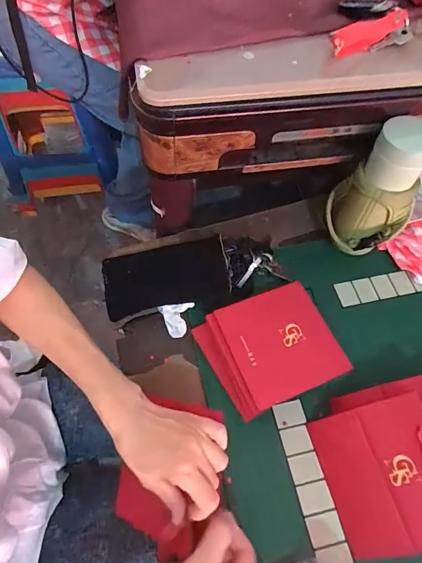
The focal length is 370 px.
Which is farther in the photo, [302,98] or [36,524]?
[36,524]

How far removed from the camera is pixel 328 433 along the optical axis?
479 mm

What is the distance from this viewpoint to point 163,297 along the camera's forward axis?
0.548 metres

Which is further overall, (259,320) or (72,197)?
(72,197)

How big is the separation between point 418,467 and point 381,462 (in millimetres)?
37

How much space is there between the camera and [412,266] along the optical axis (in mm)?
601

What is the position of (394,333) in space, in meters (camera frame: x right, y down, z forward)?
(0.267, 0.071, 0.561)

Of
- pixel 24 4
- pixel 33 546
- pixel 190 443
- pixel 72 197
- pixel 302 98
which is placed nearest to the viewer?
pixel 190 443

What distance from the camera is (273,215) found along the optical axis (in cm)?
63.8

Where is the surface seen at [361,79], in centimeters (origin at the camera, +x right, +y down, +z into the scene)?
(17.1, -23.2, 40.7)

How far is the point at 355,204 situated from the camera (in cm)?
55.0

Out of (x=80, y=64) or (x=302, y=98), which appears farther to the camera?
(x=80, y=64)

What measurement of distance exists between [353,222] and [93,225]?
842 mm

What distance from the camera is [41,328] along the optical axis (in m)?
0.399

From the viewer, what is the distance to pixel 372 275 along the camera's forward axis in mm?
600

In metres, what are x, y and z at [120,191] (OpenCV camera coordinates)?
(-0.235, -0.239, 0.924)

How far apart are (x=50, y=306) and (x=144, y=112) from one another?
0.243m

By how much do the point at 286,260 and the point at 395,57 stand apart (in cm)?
31.3

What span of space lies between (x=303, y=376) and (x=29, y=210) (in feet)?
3.293

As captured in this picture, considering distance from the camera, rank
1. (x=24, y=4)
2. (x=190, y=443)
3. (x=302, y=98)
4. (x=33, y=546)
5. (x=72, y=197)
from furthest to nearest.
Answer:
(x=72, y=197), (x=24, y=4), (x=33, y=546), (x=302, y=98), (x=190, y=443)

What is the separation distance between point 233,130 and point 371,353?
0.373 metres

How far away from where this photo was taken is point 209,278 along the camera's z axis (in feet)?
1.787

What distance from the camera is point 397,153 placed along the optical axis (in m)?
0.441
